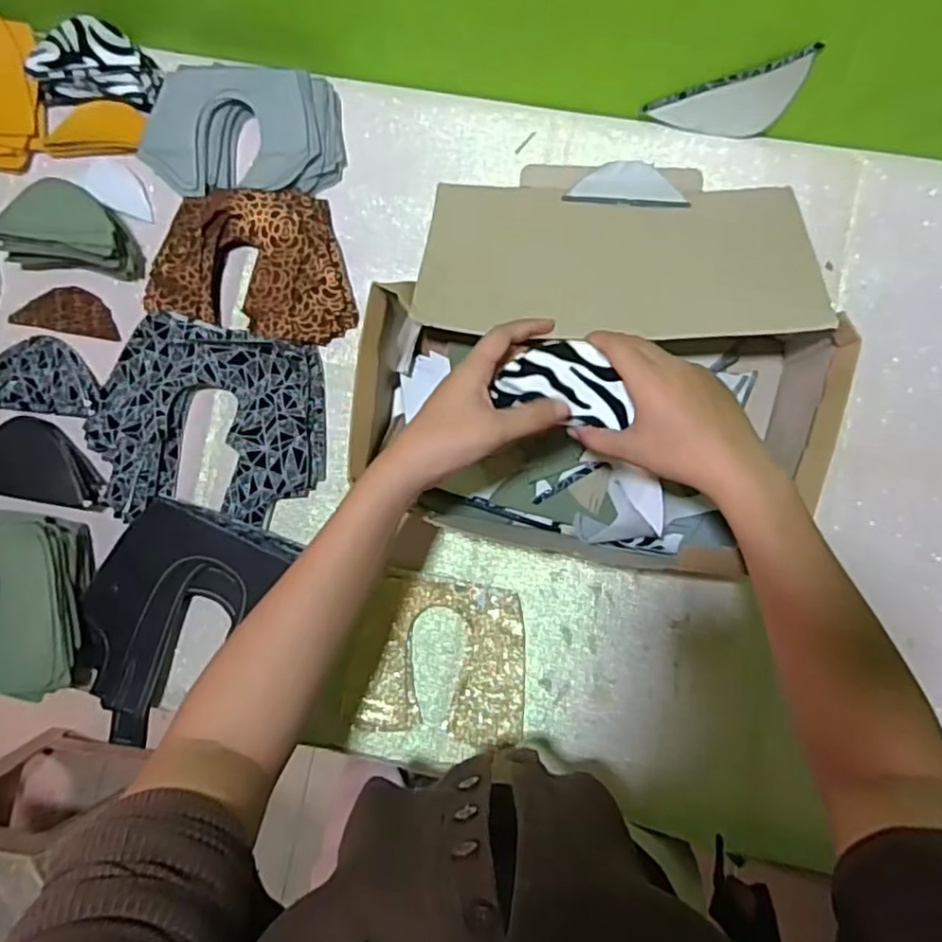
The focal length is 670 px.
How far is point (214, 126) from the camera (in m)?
0.603
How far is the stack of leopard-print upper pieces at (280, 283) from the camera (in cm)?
60.3
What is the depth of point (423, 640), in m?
0.565
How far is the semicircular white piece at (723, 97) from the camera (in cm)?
56.6
